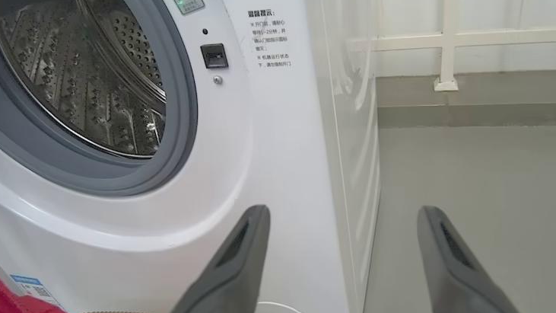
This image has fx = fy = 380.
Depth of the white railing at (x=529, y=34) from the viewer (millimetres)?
1046 millimetres or so.
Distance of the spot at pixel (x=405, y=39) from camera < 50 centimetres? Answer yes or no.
no
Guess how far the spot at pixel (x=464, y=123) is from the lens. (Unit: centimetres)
Roughly 106.9 centimetres from the viewpoint.
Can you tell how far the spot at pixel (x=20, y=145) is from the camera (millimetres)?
Roughly 523 millimetres from the viewpoint.
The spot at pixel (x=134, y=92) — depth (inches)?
It's about 33.5 inches away.
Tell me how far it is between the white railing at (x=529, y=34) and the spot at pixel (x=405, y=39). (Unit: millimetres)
Around 368 millimetres.
